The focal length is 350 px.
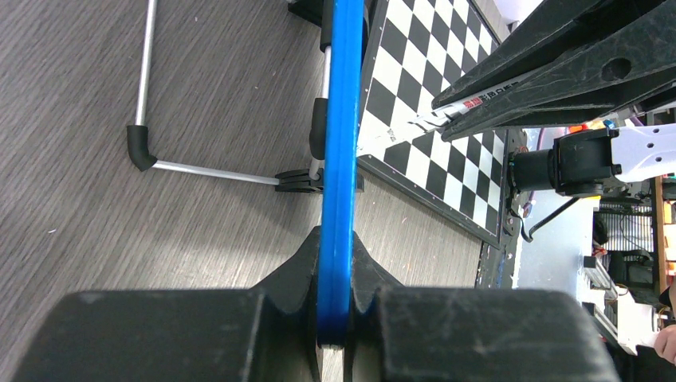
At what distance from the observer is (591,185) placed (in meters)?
0.449

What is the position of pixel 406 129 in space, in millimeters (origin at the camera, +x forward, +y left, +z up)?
(179, -36, 33)

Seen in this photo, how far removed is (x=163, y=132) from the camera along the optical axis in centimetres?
20.7

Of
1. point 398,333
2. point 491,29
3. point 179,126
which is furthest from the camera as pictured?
point 491,29

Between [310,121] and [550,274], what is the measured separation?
629 millimetres

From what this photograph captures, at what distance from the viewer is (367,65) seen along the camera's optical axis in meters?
0.311

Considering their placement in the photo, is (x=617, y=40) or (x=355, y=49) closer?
(x=355, y=49)

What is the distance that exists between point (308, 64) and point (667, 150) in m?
0.416

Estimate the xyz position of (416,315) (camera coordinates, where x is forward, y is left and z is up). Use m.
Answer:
(0.033, -0.008, -0.012)

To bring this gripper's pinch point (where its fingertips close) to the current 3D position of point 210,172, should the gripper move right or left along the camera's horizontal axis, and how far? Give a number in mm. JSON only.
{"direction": "left", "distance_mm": 80}

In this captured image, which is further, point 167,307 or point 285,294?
point 285,294

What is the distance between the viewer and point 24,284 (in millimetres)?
161

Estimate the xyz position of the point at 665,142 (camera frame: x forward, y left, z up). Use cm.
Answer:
(38.9, -37.4, 5.9)

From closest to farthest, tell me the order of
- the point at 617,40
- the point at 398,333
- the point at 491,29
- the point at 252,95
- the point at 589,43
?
the point at 398,333 < the point at 617,40 < the point at 589,43 < the point at 252,95 < the point at 491,29

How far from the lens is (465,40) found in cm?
45.2

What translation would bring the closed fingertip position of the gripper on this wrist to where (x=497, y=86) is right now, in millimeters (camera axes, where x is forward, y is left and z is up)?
(22, -82, 71)

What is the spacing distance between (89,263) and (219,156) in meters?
0.095

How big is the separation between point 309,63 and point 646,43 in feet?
0.731

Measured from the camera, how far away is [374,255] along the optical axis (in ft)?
1.084

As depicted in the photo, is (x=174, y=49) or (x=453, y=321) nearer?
(x=453, y=321)

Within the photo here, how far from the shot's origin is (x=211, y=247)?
0.730 feet

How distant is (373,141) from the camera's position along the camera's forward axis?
0.603 feet

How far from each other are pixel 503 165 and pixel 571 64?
0.397 meters

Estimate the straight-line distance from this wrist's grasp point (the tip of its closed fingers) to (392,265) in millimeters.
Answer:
214

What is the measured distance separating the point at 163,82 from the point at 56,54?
51 millimetres

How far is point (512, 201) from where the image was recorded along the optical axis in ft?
1.701

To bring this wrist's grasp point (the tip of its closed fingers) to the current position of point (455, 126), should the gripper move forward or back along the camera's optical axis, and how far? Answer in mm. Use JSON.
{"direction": "forward", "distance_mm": 28}
